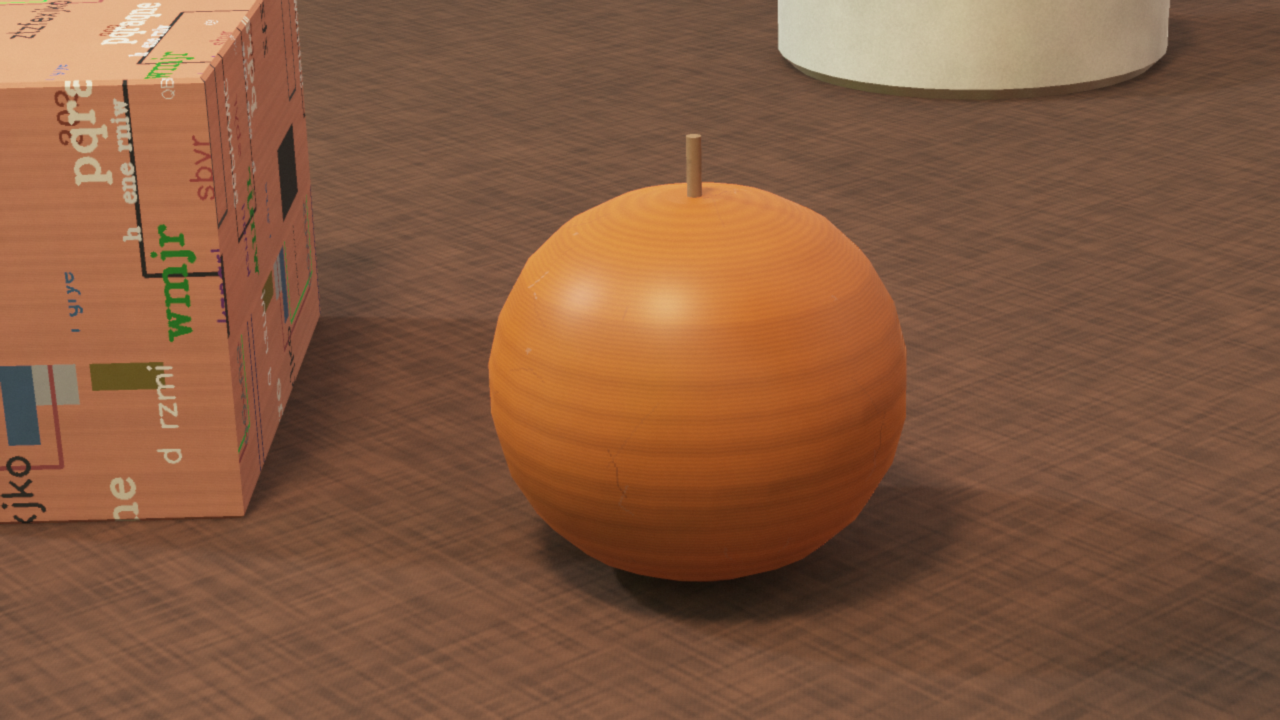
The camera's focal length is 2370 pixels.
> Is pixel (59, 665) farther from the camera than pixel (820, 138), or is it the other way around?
Pixel (820, 138).
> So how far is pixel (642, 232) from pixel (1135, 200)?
Approx. 10.3in.
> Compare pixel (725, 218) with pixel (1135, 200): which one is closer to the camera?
Pixel (725, 218).
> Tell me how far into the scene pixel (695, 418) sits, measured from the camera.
Approx. 14.5in.
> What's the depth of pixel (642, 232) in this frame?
Approx. 15.0in.
